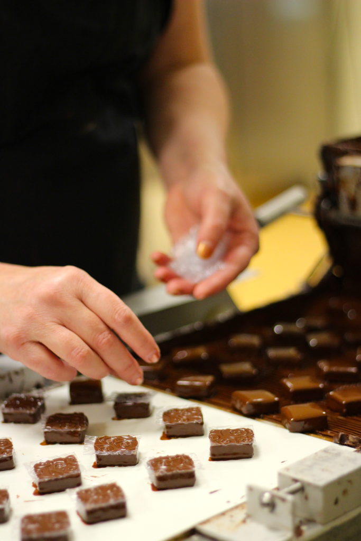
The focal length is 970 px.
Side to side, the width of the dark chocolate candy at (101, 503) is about 0.030m.
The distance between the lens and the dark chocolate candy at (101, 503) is 0.591m.
